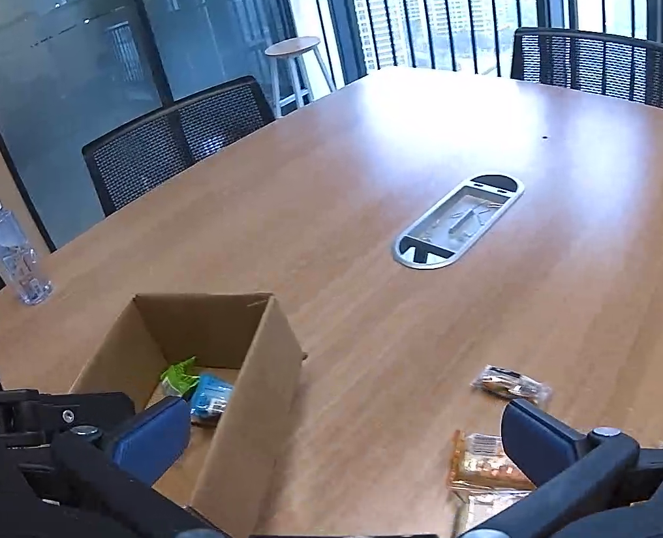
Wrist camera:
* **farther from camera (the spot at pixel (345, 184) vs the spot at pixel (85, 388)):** spot at pixel (345, 184)
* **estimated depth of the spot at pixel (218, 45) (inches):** 91.0
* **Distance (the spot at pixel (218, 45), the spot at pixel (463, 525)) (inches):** 99.0
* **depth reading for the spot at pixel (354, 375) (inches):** 18.1
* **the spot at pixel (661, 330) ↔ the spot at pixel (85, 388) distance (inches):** 21.7
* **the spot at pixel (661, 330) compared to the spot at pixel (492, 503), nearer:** spot at pixel (492, 503)
